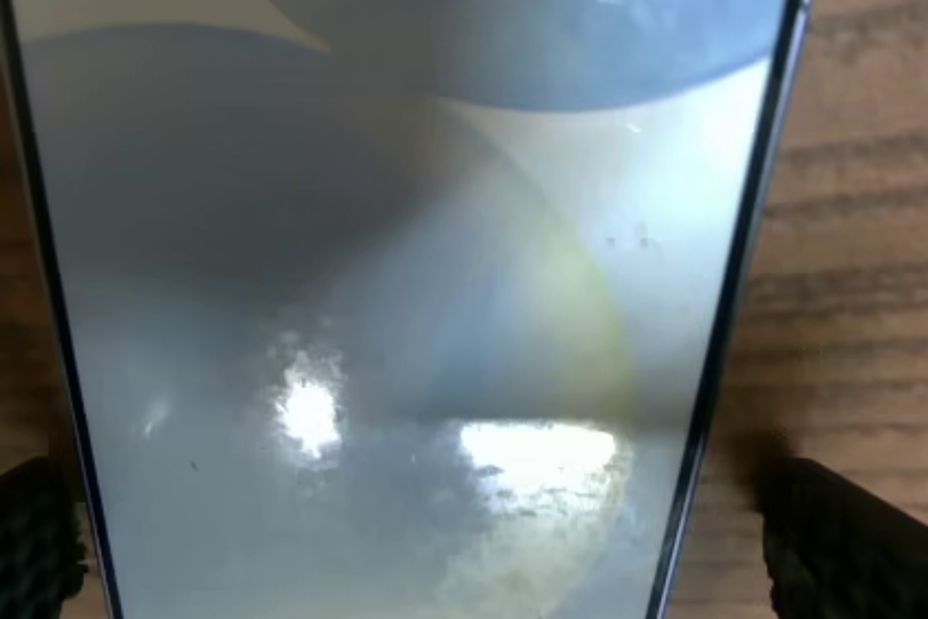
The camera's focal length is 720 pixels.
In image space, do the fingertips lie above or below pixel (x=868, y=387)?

below

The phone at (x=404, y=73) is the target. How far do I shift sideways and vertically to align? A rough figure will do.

1 millimeter right and 56 millimeters up

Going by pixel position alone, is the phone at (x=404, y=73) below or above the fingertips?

above

